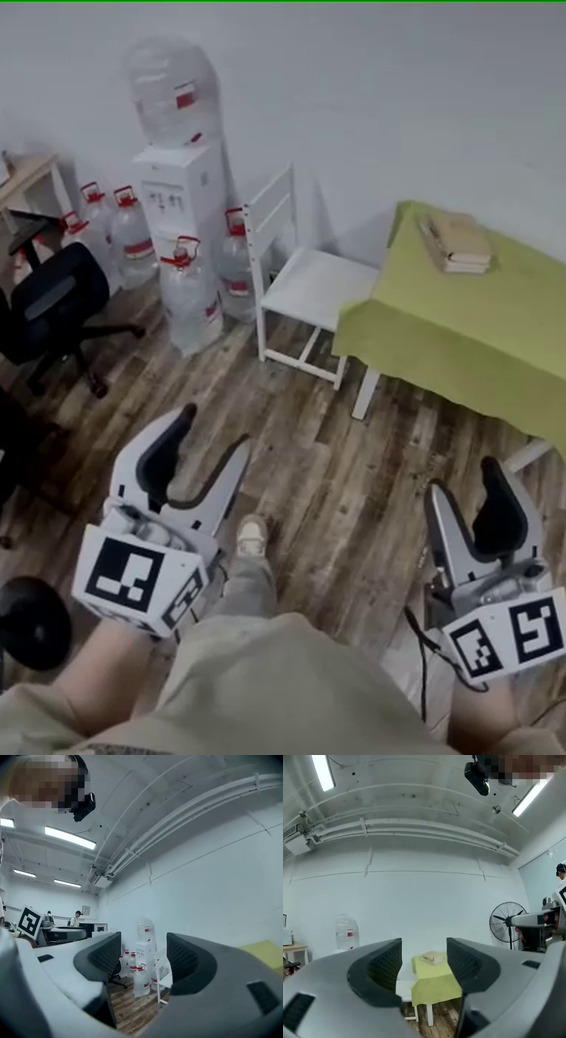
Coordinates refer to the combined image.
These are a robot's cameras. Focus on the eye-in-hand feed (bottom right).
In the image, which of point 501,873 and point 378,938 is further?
point 501,873

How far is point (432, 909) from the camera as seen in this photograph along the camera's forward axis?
60.23 inches

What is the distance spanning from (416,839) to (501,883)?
2538 mm

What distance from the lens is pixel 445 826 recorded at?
1.38 m

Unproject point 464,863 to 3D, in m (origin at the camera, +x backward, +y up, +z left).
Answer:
(-1.998, 0.796, -0.974)

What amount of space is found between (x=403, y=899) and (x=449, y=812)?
207.4 cm

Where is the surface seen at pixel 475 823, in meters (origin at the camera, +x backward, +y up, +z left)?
(-1.792, 1.921, -1.353)

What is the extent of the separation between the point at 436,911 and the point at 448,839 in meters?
1.48

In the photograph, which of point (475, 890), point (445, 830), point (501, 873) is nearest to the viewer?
point (445, 830)

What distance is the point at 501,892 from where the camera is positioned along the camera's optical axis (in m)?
1.92

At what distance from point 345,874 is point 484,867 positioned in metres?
3.27

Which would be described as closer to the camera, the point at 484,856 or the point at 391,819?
the point at 391,819

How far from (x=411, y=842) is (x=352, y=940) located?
2.28 m

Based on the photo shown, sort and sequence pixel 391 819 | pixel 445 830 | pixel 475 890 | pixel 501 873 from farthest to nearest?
pixel 501 873 → pixel 475 890 → pixel 445 830 → pixel 391 819

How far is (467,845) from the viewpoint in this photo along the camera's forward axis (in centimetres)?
225.6

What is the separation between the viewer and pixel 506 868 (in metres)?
2.31

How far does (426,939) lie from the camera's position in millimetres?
1366

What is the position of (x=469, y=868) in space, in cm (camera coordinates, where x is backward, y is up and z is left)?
(-196.3, 65.3, -107.3)

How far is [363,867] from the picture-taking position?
1.57 metres

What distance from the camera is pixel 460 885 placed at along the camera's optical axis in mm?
1768

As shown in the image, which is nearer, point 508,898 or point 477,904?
point 477,904

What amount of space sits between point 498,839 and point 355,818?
4.20 metres

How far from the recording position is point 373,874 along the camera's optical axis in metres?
1.56
